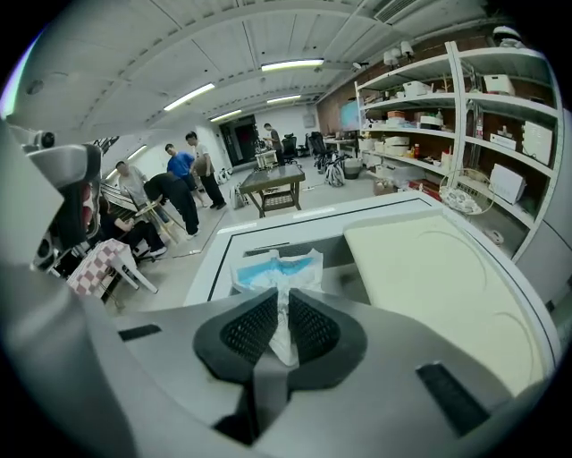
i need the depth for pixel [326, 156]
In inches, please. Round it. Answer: 150 inches
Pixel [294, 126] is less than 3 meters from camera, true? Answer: no
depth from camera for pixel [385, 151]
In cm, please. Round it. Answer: 174 centimeters
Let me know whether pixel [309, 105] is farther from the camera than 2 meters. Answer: yes
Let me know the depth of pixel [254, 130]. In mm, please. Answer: 4725 millimeters
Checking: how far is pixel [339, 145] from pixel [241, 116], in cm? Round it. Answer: 399 centimeters
